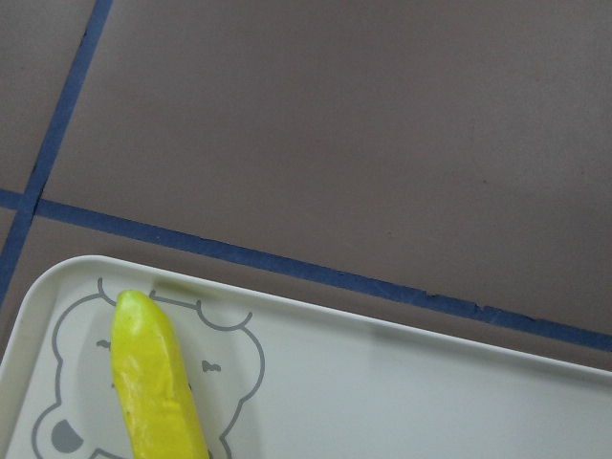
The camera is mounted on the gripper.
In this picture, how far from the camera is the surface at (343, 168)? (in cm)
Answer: 27 cm from the camera.
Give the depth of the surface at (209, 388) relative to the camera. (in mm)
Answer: Looks like 240 mm.
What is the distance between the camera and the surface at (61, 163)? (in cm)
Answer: 26 cm.
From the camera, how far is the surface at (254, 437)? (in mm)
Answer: 236 mm from the camera.
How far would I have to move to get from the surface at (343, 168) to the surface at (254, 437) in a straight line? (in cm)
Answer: I get 16 cm.
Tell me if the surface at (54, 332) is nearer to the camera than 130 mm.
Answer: nope
